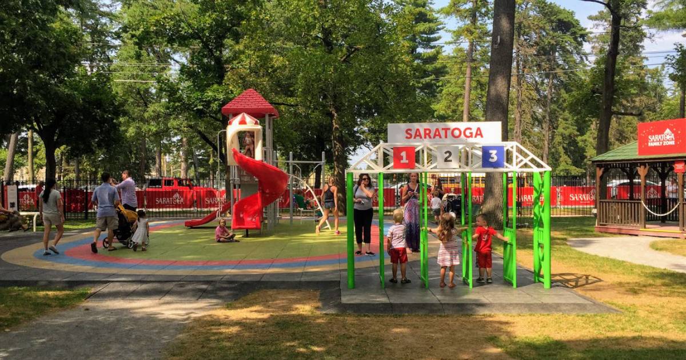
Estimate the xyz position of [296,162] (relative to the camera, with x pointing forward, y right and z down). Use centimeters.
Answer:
(1877, -157, -60)

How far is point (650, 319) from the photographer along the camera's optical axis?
729 cm

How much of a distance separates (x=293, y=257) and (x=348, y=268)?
12.3 ft

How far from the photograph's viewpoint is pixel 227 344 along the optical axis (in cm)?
612

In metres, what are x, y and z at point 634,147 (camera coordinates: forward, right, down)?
(19.89, 10.42, -1.15)

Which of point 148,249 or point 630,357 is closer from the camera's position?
point 630,357

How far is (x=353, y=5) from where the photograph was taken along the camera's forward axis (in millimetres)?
25938

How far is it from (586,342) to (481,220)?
9.64ft

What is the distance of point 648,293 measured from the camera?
9.02 m

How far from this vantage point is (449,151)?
8750mm

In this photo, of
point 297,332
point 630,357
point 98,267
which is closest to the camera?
point 630,357

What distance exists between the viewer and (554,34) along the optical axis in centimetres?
5425

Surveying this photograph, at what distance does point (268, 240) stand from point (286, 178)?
1.85m

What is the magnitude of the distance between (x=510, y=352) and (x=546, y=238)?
335cm

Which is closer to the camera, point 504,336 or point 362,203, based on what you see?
point 504,336

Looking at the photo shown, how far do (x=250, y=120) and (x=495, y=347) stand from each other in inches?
471

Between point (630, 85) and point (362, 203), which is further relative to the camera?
point (630, 85)

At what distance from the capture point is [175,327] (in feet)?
22.7

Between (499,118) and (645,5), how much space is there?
4068 cm

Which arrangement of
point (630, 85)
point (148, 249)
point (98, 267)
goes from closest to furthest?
point (98, 267), point (148, 249), point (630, 85)

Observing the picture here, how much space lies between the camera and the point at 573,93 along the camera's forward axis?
104 feet

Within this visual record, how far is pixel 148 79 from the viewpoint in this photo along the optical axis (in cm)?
3806

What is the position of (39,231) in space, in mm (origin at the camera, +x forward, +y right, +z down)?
(18688, -10212, 1729)
